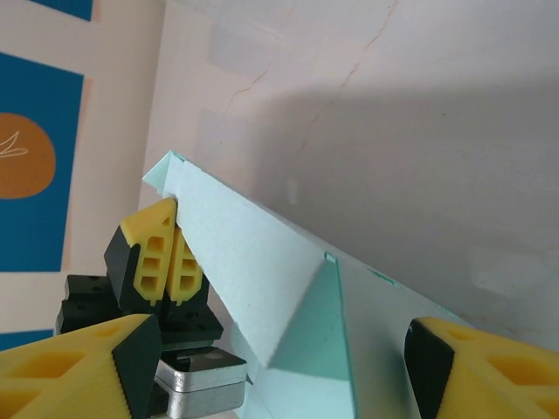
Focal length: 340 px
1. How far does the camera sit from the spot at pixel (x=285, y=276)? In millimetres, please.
100
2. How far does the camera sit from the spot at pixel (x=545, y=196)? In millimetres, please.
134
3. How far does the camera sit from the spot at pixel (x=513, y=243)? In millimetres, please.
142
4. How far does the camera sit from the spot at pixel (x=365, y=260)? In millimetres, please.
206
